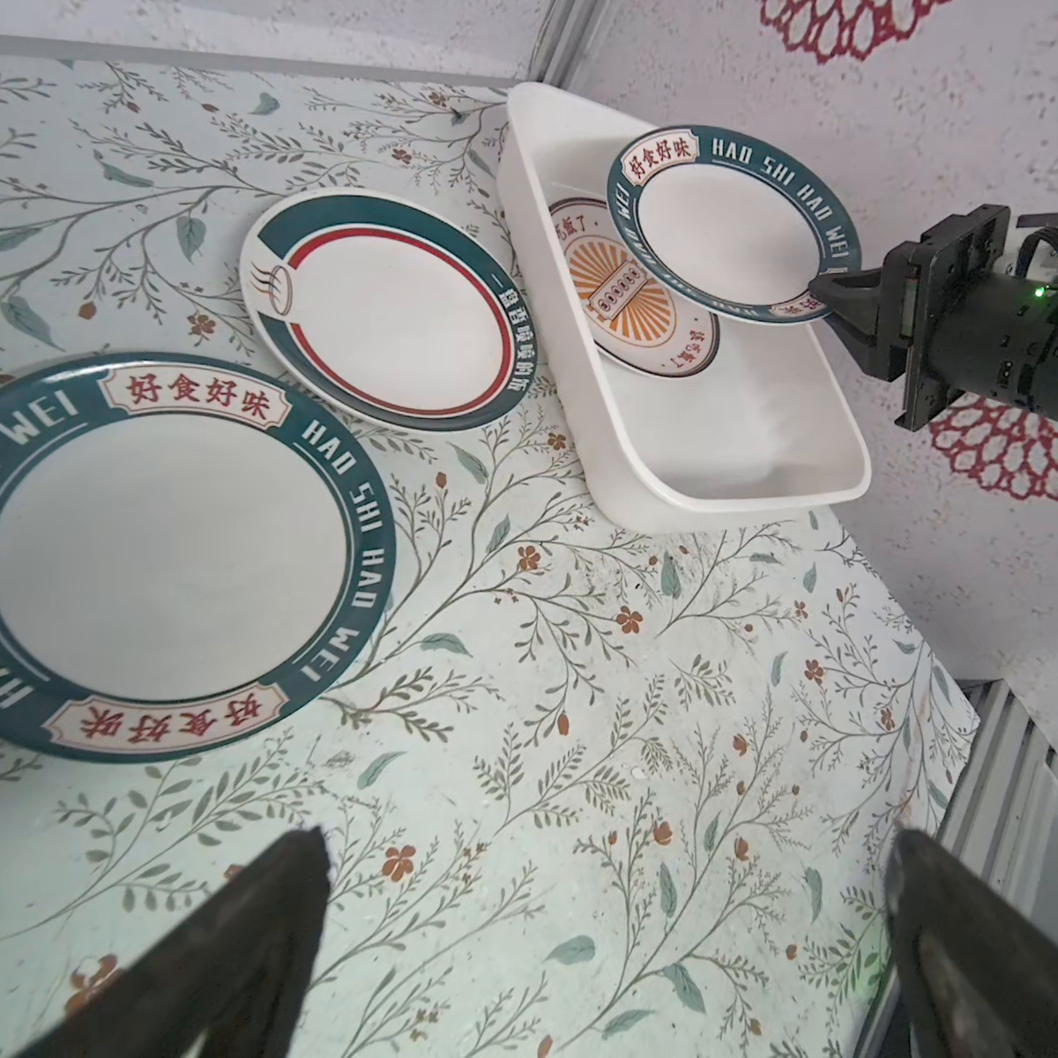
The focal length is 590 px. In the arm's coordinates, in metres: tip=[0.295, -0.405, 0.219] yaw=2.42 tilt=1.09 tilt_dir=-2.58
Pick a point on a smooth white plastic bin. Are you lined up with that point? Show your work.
Smooth white plastic bin: pixel (723, 468)
Where the gripper would land if it went straight down: (370, 890)
Offset right in the picture ≈ 0.213 m
Offset up in the picture ≈ 0.278 m
Picture right, in the arm's axes = (cos(yaw), sin(yaw)) = (cos(2.42), sin(2.42)) = (-0.751, 0.661)
Picture up, in the arm's axes = (-sin(yaw), cos(yaw)) = (-0.661, -0.751)
Move = offset right * picture right + offset up * picture up = 0.213 * (-0.751, 0.661) + 0.278 * (-0.661, -0.751) = (-0.344, -0.068) m
New position = tip + move = (0.295, -0.405) + (-0.344, -0.068) = (-0.049, -0.473) m
Length of the move = sqrt((-0.344)^2 + (-0.068)^2) = 0.351 m
Lined up (within 0.02 m)? 0.351 >= 0.02, so no
